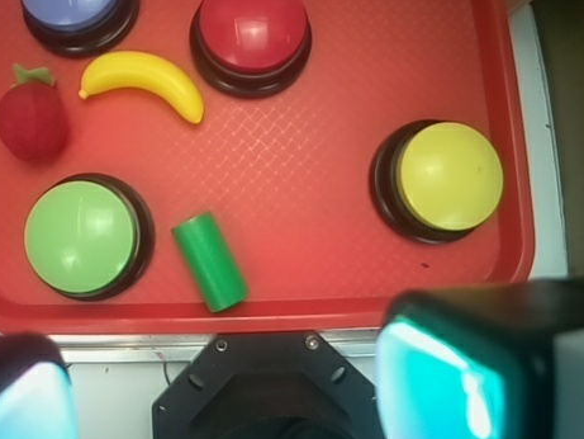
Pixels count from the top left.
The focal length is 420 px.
What depth does the camera see the yellow button near (450, 178) at? (Unit: centimetres)
28.0 cm
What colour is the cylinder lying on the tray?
Green
Check whether the distance from the camera to the red tray near (264, 279) exceeds 10 cm.
yes
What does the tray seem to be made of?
Textured plastic
Where along the depth axis is pixel (179, 66), counting from the camera? (Unit: centimetres)
29.4 cm
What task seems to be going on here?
A robot gripper seems to be getting ready to press buttons or pick up toys on a tray.
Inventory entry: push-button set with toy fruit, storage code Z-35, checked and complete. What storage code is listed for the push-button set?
The storage code listed for the push-button set is Z-35.
